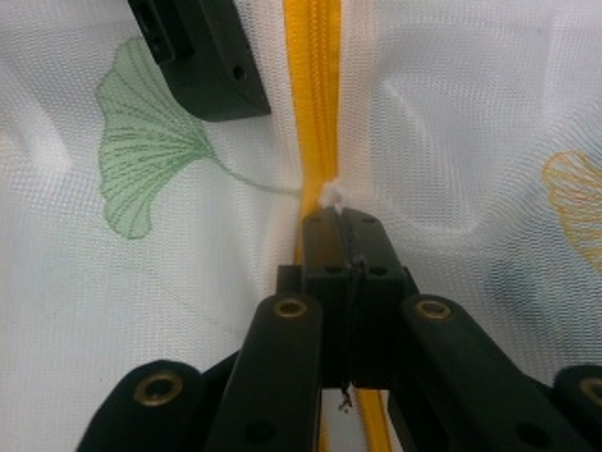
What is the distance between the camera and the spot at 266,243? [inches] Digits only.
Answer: 3.7
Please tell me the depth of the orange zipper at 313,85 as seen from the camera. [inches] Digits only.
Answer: 3.5
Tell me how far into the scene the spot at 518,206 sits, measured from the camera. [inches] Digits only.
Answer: 4.2
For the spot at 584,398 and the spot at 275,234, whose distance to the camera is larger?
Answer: spot at 275,234
